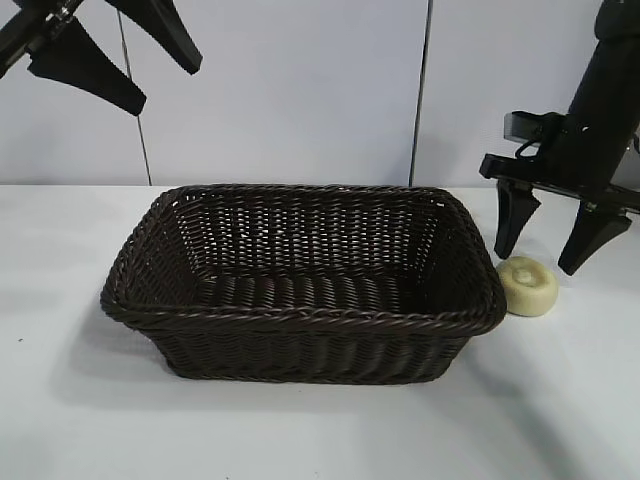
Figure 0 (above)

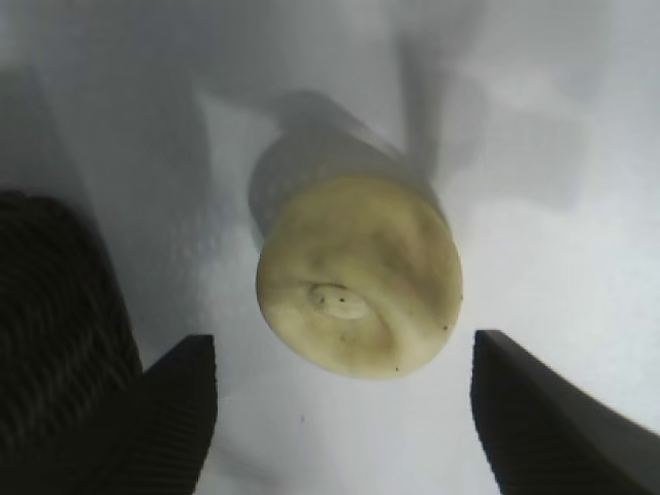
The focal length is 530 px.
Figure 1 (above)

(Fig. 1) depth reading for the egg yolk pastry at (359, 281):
5.4 in
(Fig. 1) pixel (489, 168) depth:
6.0 in
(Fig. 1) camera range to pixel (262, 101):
6.2 in
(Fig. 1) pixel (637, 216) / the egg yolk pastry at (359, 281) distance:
3.2 in
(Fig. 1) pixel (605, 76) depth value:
5.4 in
